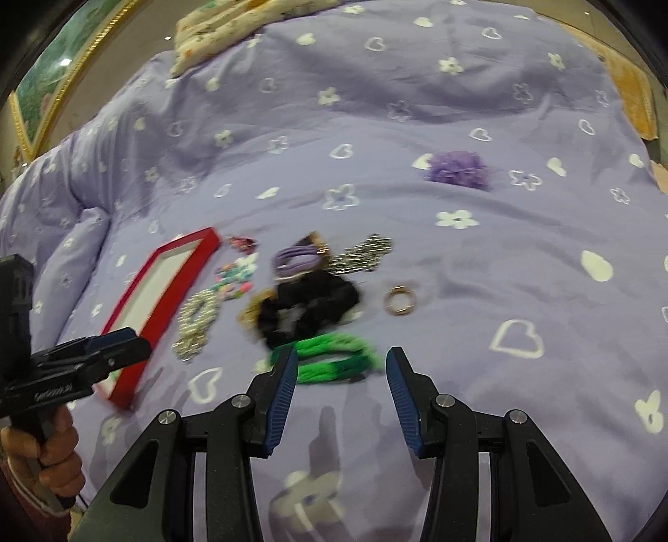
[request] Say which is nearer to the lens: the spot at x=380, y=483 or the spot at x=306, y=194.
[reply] the spot at x=380, y=483
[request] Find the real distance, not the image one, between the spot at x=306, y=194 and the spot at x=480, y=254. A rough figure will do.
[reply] 240 mm
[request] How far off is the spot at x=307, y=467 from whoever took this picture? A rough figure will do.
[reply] 123 mm
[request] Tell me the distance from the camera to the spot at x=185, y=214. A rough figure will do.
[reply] 472 mm
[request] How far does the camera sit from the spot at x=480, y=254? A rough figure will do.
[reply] 193 mm
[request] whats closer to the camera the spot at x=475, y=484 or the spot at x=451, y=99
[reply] the spot at x=475, y=484
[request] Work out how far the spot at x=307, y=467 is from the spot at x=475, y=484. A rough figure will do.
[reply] 113 mm
